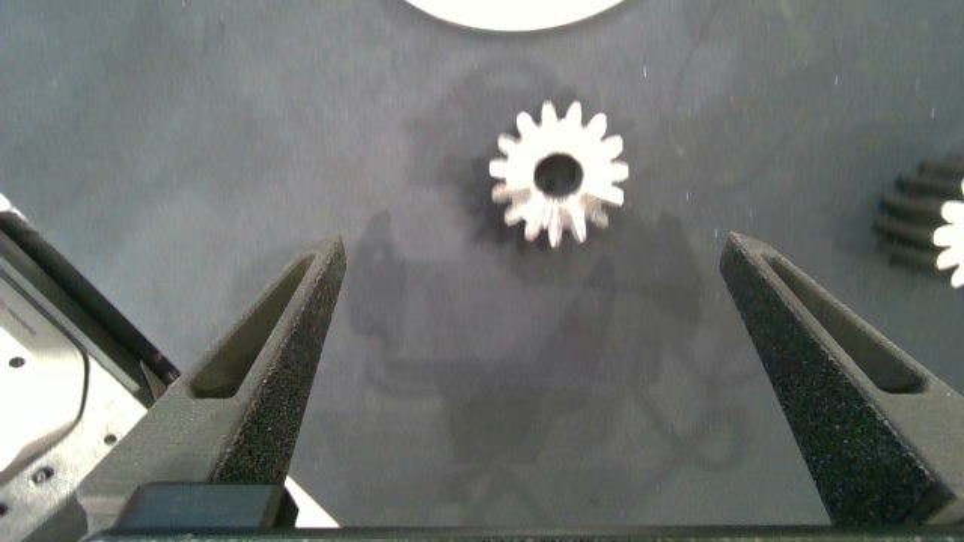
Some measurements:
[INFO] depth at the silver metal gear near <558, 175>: 16.9cm
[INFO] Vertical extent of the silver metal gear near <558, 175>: 2.5cm
